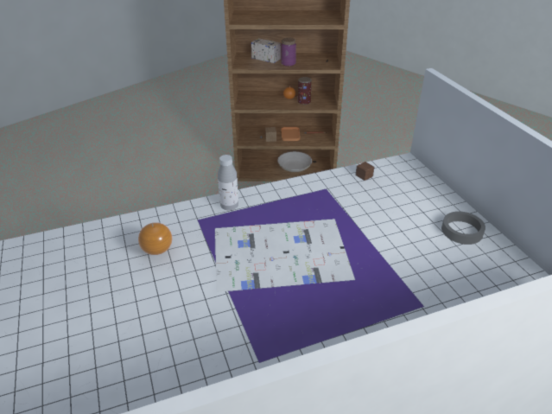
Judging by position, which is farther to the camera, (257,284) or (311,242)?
(311,242)

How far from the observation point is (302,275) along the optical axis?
107.3cm

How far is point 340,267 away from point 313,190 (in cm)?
29.9

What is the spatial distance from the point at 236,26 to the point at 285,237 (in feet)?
4.41

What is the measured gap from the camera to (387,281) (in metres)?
1.06

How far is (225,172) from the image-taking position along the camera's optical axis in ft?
3.93

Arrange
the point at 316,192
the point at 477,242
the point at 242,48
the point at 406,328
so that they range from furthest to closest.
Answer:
1. the point at 242,48
2. the point at 316,192
3. the point at 477,242
4. the point at 406,328

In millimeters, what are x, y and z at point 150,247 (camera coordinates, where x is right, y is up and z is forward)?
(-277, -90, 1088)

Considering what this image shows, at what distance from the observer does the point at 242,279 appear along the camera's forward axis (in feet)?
3.49

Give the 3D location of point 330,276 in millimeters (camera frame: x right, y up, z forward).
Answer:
(118, -150, 1071)

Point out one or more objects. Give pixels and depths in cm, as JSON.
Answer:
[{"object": "bottle", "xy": [227, 183], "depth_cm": 121.0}, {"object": "cube", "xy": [364, 170], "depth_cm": 134.2}]

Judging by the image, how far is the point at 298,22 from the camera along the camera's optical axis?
219.4cm

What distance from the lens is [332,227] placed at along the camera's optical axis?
1201 millimetres

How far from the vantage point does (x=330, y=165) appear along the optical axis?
2.77 meters

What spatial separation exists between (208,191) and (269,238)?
1482 millimetres

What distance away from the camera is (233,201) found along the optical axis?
1.25 metres

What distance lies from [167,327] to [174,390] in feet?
0.47

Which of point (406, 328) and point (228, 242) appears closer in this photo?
point (406, 328)
